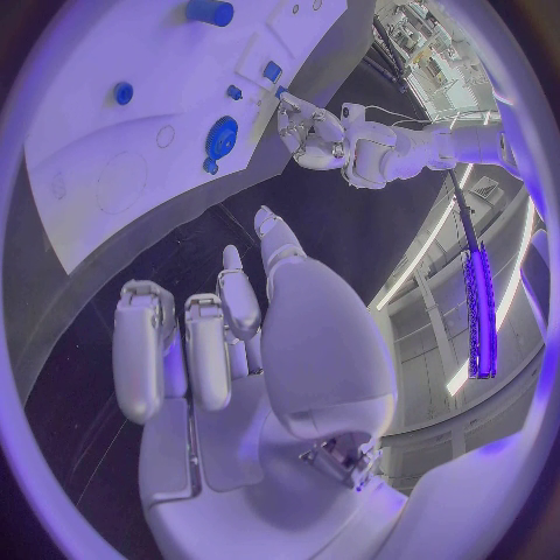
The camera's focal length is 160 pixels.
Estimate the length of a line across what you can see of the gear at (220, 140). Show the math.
Actual span: about 5.8 cm
Opposite edges: (212, 157), (232, 117)
Span in the image = sqrt((232 - 212)^2 + (157 - 117)^2) = 45 px
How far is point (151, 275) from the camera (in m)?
0.564
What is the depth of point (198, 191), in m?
0.268
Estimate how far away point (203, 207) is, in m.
0.324
